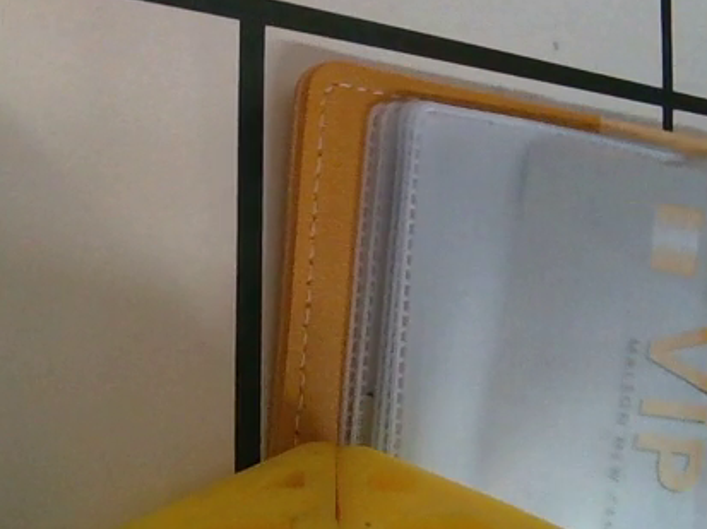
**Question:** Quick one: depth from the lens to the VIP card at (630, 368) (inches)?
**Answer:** Approximately 4.5 inches.

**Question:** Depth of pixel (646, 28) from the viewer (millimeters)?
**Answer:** Pixel (646, 28) sits about 144 millimeters away.

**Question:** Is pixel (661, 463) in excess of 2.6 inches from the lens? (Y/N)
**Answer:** Y.

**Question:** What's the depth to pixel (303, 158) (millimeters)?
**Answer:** Around 93 millimeters.

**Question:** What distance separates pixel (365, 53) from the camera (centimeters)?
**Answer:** 10.3 centimeters.

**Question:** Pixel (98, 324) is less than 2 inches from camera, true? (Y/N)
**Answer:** N.

